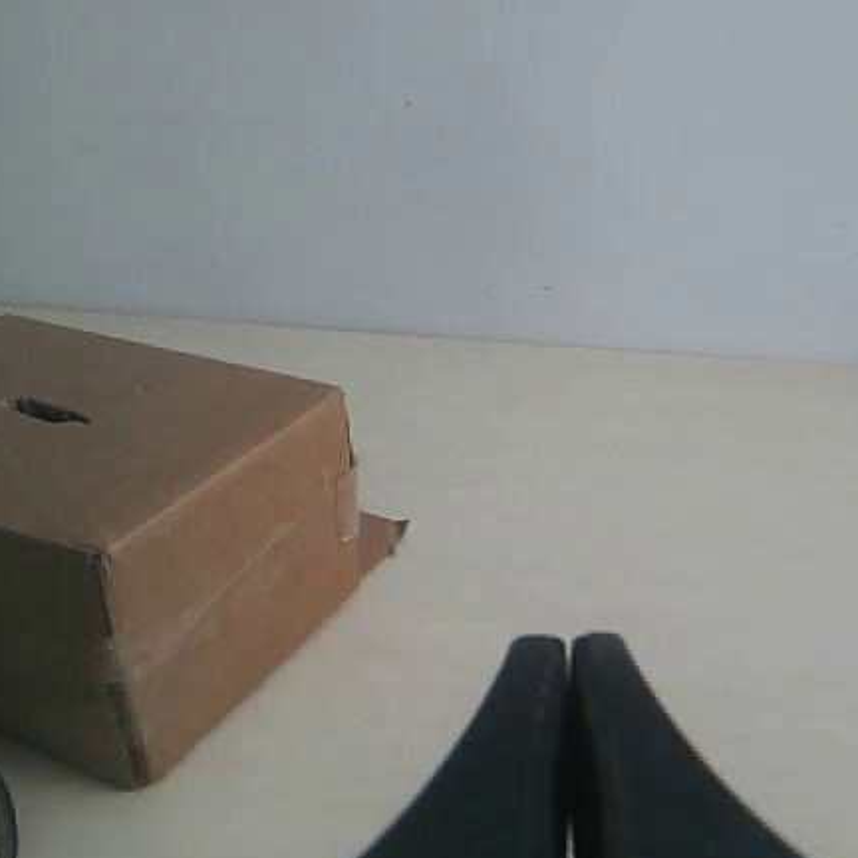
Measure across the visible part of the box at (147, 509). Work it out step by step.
Physical span ≈ 17.2 cm
Edge pixels: (90, 772), (182, 354)
Span in pixels = √((182 − 90)² + (772 − 354)²) = 428 px
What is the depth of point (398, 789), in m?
0.362
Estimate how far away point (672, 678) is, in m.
0.412
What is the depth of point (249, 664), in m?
0.395
